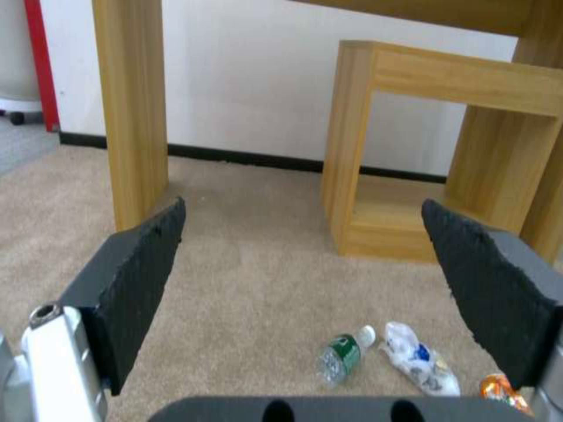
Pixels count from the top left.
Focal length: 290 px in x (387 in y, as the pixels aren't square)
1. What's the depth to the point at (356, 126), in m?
0.80
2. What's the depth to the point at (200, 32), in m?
1.23
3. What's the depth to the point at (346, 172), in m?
0.87
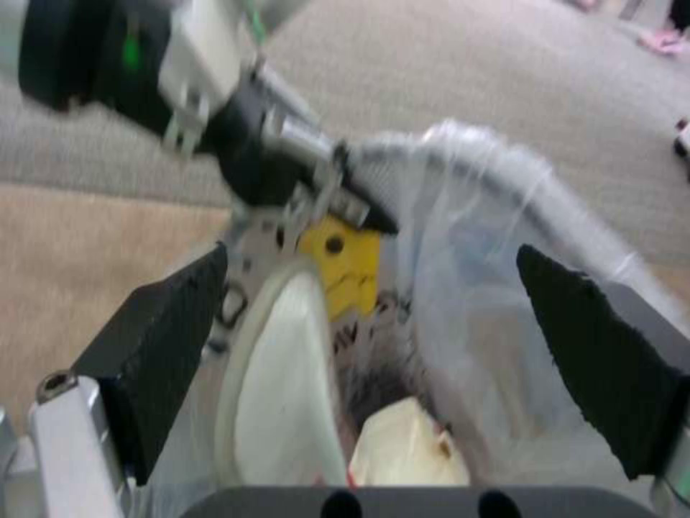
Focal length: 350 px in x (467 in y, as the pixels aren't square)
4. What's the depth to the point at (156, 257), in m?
0.57
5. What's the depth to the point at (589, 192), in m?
1.04
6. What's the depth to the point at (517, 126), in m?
1.20
